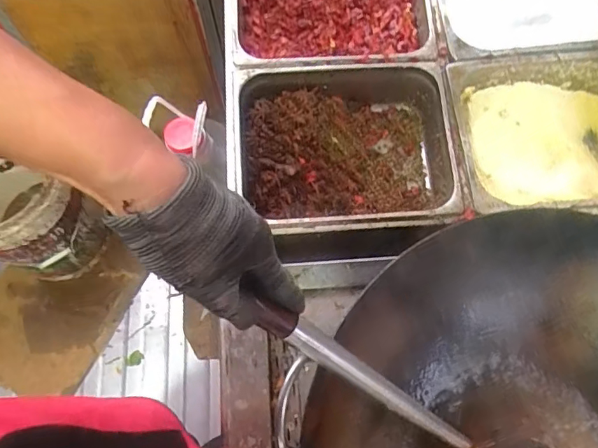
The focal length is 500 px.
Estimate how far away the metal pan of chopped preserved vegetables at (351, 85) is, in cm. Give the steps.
Edges: (226, 150), (455, 150)
Physical size ≈ 35.2 cm
Size in the image = 455 - 226 = 229 px
Distance = focal length · physical size / size in the image = 500 · 35.2 / 229 = 76.9 cm
